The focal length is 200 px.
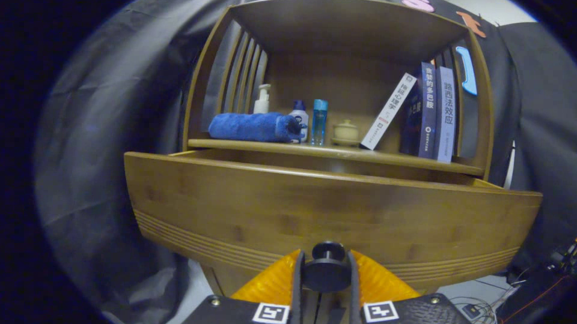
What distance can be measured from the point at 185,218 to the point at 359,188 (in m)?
0.188

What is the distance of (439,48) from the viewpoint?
0.326m

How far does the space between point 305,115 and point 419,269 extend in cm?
51.0

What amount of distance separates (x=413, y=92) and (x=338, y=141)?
260 mm

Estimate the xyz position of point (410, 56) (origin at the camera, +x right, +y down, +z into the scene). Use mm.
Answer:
(352, -397, 442)

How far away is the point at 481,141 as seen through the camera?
0.221 m

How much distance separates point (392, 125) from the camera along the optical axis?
54.5cm

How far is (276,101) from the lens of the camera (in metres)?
0.643

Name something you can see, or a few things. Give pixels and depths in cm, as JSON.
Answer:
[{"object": "drawer", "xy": [328, 207], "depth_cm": 15.3}, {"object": "wooden cabinet", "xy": [352, 33], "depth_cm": 40.0}, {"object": "rolled blue towel", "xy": [253, 127], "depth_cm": 35.7}]

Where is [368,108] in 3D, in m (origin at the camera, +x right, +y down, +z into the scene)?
(0.249, -0.202, 0.575)

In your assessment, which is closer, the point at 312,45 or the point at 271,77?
the point at 312,45

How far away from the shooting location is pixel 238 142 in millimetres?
325

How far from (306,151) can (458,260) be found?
26.0 cm

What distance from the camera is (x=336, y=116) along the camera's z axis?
1.976 ft

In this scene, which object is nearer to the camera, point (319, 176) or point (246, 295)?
point (246, 295)

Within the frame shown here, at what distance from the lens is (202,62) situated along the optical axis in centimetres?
30.6

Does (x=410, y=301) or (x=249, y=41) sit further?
(x=249, y=41)

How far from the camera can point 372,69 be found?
0.555 metres
